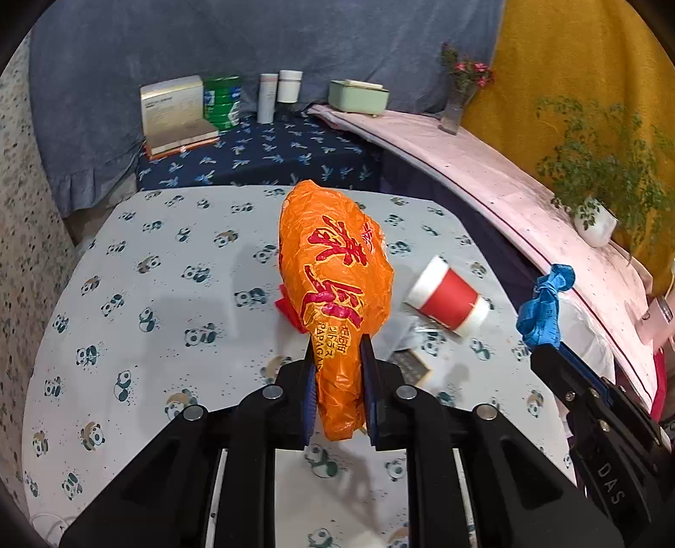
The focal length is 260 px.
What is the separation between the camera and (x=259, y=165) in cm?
57.3

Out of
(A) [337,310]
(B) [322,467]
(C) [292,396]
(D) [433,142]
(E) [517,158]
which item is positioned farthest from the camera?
(E) [517,158]

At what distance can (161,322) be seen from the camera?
0.775 feet

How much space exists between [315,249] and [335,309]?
0.034 metres

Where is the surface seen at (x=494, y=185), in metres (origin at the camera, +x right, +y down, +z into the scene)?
(0.444, -0.251, 0.618)

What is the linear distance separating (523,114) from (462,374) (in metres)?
1.150

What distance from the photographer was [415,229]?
16.71 inches

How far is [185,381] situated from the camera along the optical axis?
0.663 feet

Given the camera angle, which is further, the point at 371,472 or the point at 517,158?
the point at 517,158

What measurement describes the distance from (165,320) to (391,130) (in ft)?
2.491

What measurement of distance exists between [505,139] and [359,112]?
705 millimetres

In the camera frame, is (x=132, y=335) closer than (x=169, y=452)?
No

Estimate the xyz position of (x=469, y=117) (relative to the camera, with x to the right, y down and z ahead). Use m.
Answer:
(0.647, -0.770, 1.007)

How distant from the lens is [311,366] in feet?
0.309

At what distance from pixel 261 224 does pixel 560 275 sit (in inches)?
14.30

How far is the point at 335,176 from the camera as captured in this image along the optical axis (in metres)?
0.751

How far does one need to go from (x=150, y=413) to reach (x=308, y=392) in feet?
0.667

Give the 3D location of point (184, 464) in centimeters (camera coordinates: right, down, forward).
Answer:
(-3.9, 4.8, 4.5)

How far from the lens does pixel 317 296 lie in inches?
4.19

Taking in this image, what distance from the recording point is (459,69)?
75.1 centimetres

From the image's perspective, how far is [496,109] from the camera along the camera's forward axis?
86.7cm

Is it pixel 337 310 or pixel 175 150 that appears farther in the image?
pixel 175 150

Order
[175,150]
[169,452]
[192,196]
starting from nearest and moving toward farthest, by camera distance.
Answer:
[169,452] → [192,196] → [175,150]
